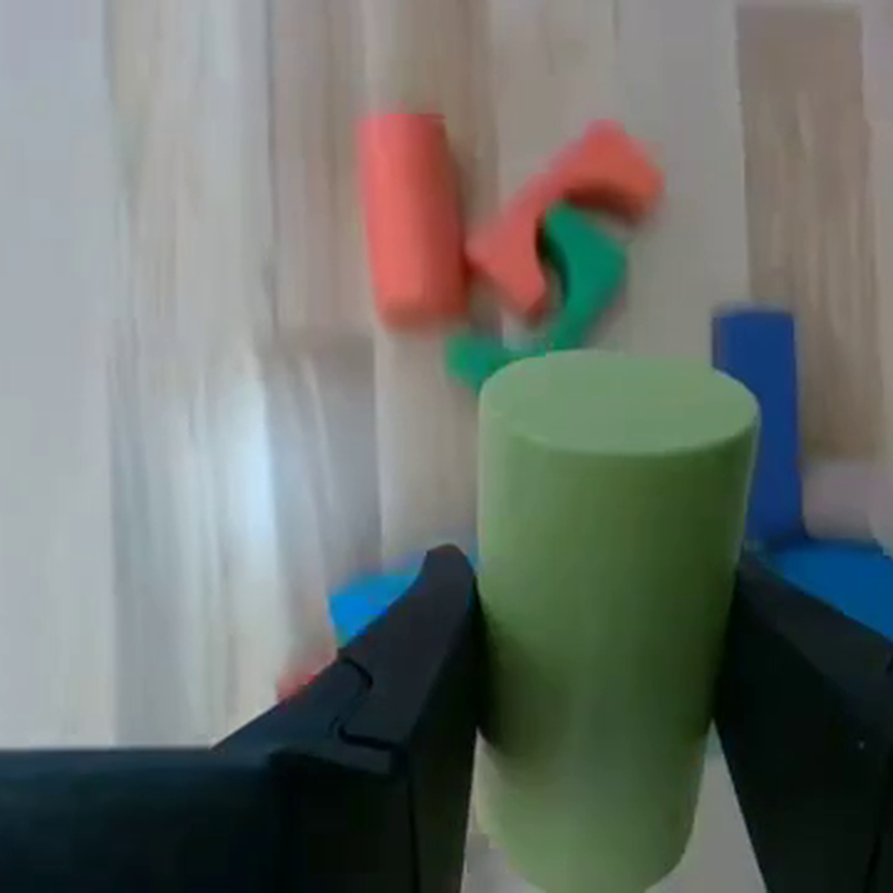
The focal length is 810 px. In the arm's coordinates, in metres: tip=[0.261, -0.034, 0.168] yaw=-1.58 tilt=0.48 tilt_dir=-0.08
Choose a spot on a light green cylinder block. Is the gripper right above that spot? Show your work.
Light green cylinder block: pixel (613, 432)
Spot straight below the gripper: (588, 594)
Error right in the image: about -0.001 m
Error up in the image: about 0.017 m
Image right, in the arm's axes = (cos(yaw), sin(yaw)) = (cos(-1.58), sin(-1.58)) = (-0.009, -1.000)
Image up, in the arm's axes = (-sin(yaw), cos(yaw)) = (1.000, -0.009)
Move = error right * image right + error up * image up = -0.001 * (-0.009, -1.000) + 0.017 * (1.000, -0.009) = (0.017, 0.001) m
Goal = tip + move = (0.261, -0.034) + (0.017, 0.001) = (0.278, -0.033) m
Length of the move = sqrt(0.017^2 + 0.001^2) = 0.017 m
Lined up (within 0.02 m)? 0.017 < 0.02, so yes
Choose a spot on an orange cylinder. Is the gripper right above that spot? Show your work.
Orange cylinder: pixel (403, 152)
Spot straight below the gripper: (588, 594)
Error right in the image: about -0.040 m
Error up in the image: about 0.130 m
Image right, in the arm's axes = (cos(yaw), sin(yaw)) = (cos(-1.58), sin(-1.58)) = (-0.009, -1.000)
Image up, in the arm's axes = (-sin(yaw), cos(yaw)) = (1.000, -0.009)
Move = error right * image right + error up * image up = -0.040 * (-0.009, -1.000) + 0.130 * (1.000, -0.009) = (0.130, 0.039) m
Goal = tip + move = (0.261, -0.034) + (0.130, 0.039) = (0.391, 0.005) m
Length of the move = sqrt(0.130^2 + 0.039^2) = 0.136 m
Lined up (within 0.02 m)? 0.136 >= 0.02, so no
